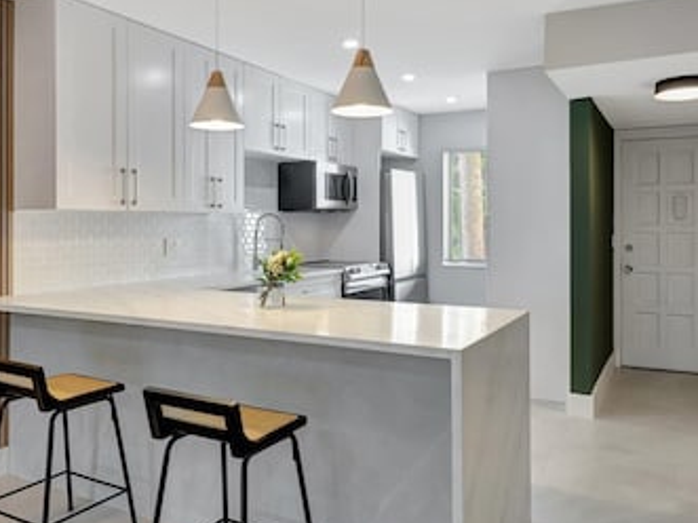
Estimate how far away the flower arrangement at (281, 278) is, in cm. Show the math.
Endpoints: (280, 249), (280, 306)
Actual span ≈ 25.0 cm
Apparent span = 306 − 249 = 57 px
Focal length ≈ 680 px
Distance = focal length × actual span / apparent span = 680 × 25.0 / 57 = 298.2 cm
